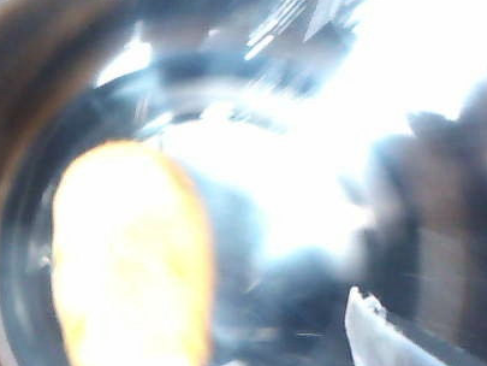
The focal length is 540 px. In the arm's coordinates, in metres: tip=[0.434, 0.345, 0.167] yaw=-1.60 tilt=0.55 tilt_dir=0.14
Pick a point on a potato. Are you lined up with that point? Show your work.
Potato: at (132, 277)
Going straight down, the gripper lands at: (188, 323)
Gap right in the picture ~ -0.018 m
Gap up in the picture ~ 0.014 m
Picture right, in the arm's axes = (cos(yaw), sin(yaw)) = (cos(-1.60), sin(-1.60)) = (-0.029, -1.000)
Picture up, in the arm's axes = (-sin(yaw), cos(yaw)) = (1.000, -0.029)
Move = gap right * picture right + gap up * picture up = -0.018 * (-0.029, -1.000) + 0.014 * (1.000, -0.029) = (0.015, 0.018) m
Target = tip + move = (0.434, 0.345) + (0.015, 0.018) = (0.449, 0.363) m
Distance to move = sqrt(0.015**2 + 0.018**2) = 0.023 m
Lined up (within 0.02 m)? 0.023 >= 0.02, so no
